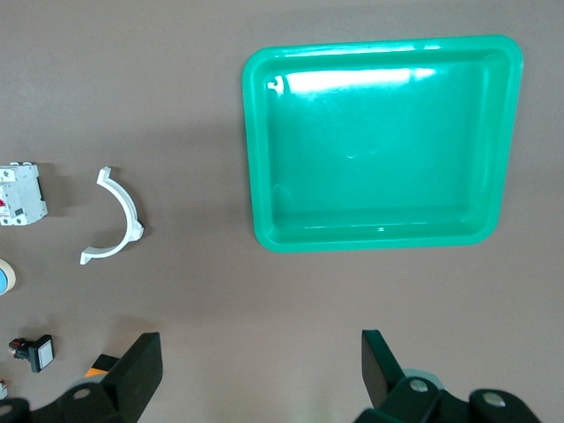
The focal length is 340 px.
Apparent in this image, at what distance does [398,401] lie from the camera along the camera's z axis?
9.7 centimetres

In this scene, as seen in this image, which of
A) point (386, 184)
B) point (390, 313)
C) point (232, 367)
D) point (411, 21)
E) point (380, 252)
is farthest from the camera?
point (232, 367)

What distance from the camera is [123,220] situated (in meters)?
0.496

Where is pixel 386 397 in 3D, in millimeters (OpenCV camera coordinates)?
(32, 57, 105)

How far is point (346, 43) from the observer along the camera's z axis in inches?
15.67

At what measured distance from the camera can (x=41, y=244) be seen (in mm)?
512

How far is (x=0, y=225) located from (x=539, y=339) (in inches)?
34.03

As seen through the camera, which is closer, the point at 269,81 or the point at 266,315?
the point at 269,81

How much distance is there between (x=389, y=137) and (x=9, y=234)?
0.571m

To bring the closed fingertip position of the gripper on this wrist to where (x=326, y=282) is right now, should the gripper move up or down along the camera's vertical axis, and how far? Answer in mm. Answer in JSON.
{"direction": "down", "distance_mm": 47}

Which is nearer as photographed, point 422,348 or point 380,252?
point 380,252

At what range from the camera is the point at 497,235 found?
49.6cm

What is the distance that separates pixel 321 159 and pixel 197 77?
0.192 meters

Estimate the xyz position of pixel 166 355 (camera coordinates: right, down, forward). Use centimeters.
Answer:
(-20.1, 24.3, 57.7)

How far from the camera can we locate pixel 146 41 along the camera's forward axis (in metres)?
0.419

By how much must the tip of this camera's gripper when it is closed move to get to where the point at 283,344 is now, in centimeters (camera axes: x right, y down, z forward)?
(0.9, 15.8, 40.1)

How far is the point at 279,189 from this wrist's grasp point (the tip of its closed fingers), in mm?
329

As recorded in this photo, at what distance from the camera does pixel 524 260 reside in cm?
50.9

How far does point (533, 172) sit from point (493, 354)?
1.022 ft

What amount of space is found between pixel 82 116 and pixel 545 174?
2.077ft

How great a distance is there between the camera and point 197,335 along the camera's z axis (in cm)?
56.2

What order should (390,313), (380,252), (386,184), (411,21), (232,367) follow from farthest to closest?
(232,367) → (390,313) → (380,252) → (386,184) → (411,21)

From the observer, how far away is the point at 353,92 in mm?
436

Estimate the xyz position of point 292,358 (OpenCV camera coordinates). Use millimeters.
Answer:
(13, 246, 574)

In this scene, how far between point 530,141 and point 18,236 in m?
0.743

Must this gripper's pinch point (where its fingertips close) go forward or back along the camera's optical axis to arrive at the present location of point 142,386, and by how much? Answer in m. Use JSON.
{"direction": "back", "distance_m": 0.035}
